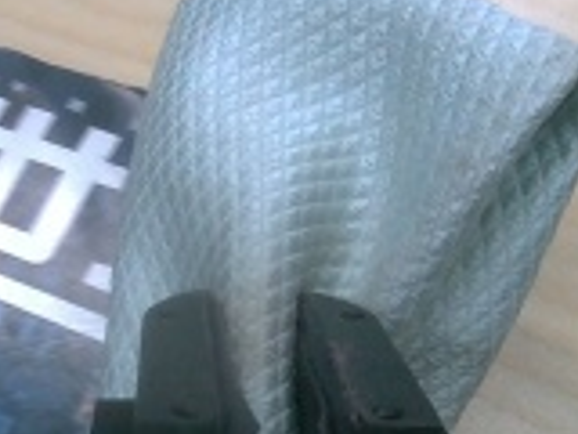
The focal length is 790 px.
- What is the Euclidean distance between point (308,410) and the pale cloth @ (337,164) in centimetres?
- 3.1 cm
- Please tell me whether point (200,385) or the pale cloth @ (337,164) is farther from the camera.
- the pale cloth @ (337,164)
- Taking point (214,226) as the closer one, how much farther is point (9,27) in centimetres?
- 9.2 cm
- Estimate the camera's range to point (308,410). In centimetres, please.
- 8.8 cm
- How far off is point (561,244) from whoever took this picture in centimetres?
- 16.1 cm
